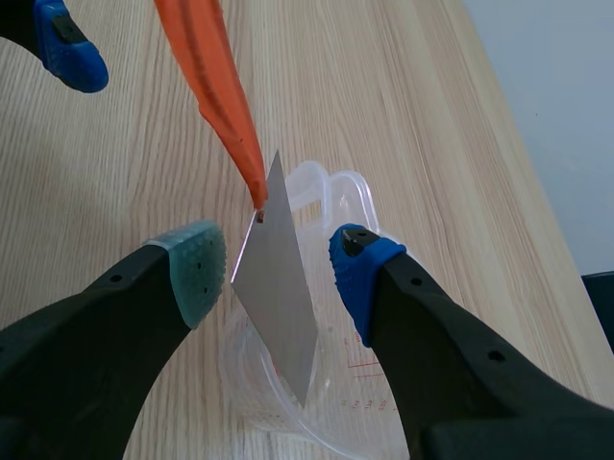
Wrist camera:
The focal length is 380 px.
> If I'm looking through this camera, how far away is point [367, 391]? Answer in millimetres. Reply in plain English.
The depth of point [367, 391] is 235 millimetres.
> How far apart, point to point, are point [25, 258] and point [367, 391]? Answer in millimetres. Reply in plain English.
Measured point to point, point [25, 258] and point [367, 391] are 201 millimetres apart.
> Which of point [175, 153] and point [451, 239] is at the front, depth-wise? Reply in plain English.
Looking at point [175, 153] and point [451, 239], what sits nearer the lens is point [175, 153].
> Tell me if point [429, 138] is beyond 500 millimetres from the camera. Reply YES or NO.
NO
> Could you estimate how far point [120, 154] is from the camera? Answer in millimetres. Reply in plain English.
Judging by eye, point [120, 154] is 222 millimetres from the camera.
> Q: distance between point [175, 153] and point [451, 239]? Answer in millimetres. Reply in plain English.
From point [175, 153] to point [451, 239] it is 243 millimetres.
